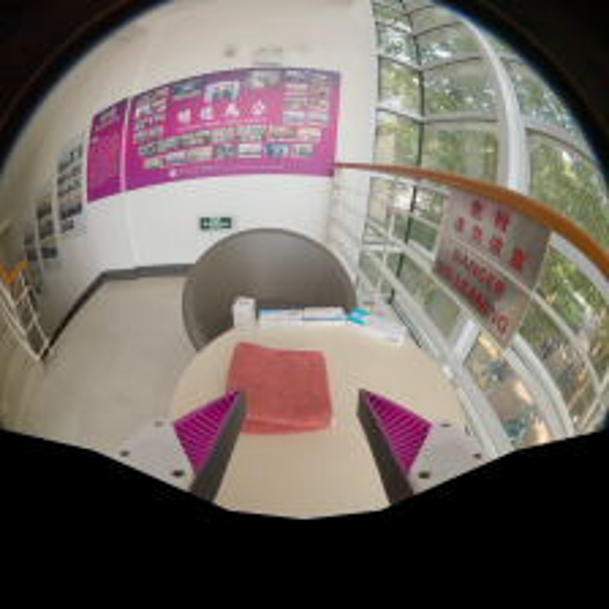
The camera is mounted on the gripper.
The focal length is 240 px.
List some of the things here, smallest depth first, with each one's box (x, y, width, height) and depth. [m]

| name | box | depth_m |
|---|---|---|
| red cloth | [226, 343, 108, 92] | 0.388 |
| danger sign | [432, 190, 117, 155] | 0.461 |
| small white box | [234, 296, 22, 36] | 0.538 |
| small white box | [348, 310, 57, 35] | 0.580 |
| small white box | [258, 310, 46, 19] | 0.595 |
| small white box | [302, 307, 43, 19] | 0.614 |
| gray chair | [182, 228, 174, 123] | 1.207 |
| green exit sign | [201, 218, 30, 13] | 2.176 |

